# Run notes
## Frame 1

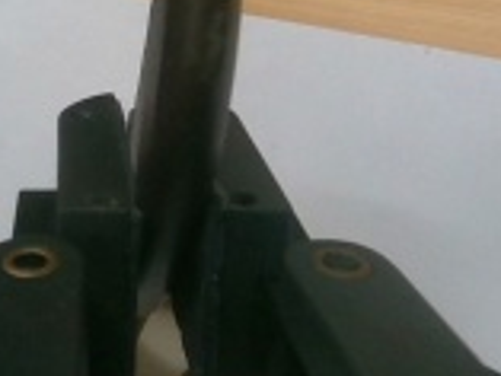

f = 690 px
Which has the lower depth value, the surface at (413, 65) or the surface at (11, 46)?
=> the surface at (413, 65)
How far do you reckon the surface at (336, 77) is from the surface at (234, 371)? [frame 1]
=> 23cm
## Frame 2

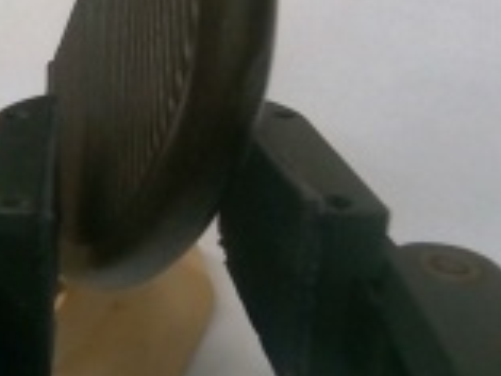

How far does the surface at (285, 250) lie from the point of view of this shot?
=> 9cm
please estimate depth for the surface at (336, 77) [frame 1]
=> 30cm
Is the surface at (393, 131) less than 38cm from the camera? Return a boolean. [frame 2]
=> true
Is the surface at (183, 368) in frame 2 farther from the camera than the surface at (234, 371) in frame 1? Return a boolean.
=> true
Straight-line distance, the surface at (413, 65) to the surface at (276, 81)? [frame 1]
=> 5cm
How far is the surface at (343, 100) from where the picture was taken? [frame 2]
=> 25cm
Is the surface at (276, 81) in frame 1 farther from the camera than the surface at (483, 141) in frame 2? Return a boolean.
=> true
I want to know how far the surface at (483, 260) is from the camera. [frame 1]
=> 25cm
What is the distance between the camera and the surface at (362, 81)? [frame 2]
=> 25cm
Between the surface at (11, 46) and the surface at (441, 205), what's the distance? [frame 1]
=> 25cm
